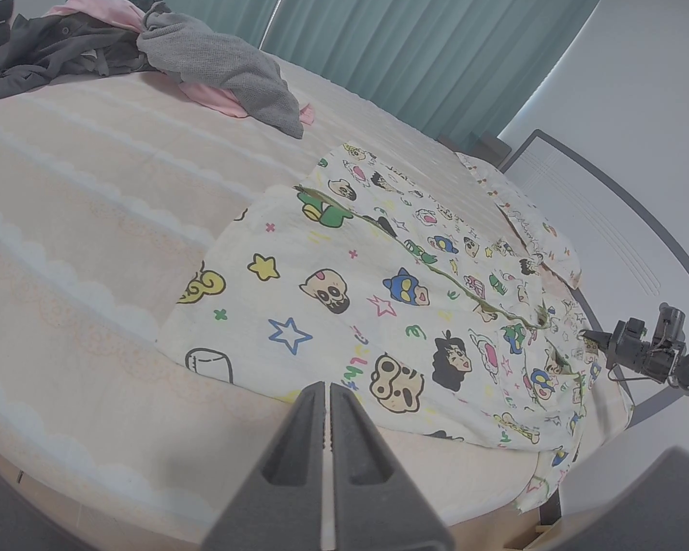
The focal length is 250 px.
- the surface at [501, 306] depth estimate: 331 mm
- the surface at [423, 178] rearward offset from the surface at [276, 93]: 224 mm
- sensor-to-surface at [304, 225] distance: 208 mm
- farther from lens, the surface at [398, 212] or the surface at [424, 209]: the surface at [424, 209]
